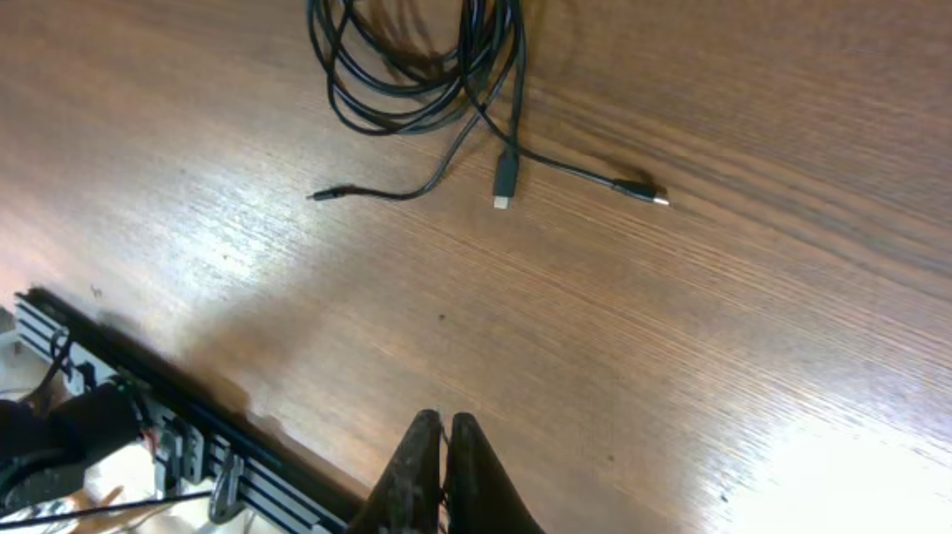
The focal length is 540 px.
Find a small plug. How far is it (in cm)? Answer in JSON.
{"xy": [508, 168], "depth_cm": 30.9}
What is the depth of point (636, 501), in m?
0.328
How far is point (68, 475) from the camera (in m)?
0.429
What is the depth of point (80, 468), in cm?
43.5
